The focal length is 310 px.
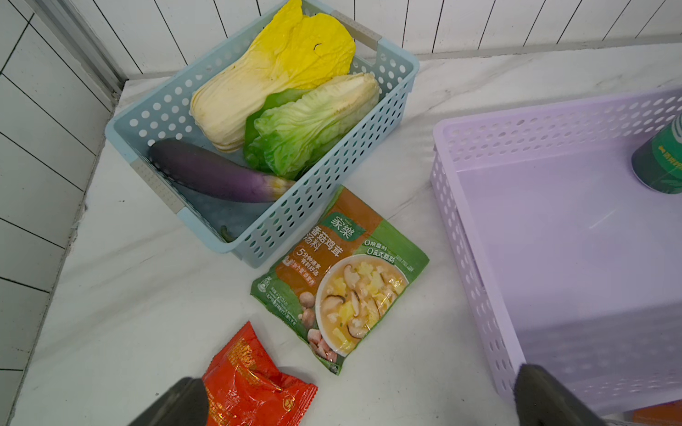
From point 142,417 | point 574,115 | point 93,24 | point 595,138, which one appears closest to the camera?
point 142,417

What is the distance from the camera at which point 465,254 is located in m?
0.290

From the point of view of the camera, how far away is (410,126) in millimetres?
415

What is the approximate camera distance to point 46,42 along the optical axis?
1.288 feet

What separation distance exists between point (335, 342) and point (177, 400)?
0.228 meters

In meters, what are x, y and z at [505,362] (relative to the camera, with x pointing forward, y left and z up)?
(0.247, -0.132, -0.112)

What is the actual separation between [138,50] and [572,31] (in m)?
0.676

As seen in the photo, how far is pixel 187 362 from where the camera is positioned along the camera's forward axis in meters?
0.301

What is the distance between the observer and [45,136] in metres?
0.381

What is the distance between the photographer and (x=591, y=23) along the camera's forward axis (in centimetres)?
48.2

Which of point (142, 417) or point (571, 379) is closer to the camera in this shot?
point (142, 417)

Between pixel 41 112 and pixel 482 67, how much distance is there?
585 mm

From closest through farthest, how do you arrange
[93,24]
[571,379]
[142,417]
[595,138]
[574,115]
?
[142,417]
[571,379]
[574,115]
[595,138]
[93,24]

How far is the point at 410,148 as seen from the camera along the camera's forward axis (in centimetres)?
40.0

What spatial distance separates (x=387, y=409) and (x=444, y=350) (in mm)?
75

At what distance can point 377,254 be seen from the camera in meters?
0.329

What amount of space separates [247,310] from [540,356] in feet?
0.950

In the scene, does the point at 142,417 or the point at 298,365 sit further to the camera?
the point at 298,365

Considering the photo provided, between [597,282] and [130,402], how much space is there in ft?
1.561

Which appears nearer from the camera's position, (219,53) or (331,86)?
(331,86)

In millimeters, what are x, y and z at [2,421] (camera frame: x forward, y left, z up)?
(307, 333, -191)

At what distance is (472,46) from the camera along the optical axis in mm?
497

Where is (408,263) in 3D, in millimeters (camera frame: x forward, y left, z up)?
(324, -72, -50)
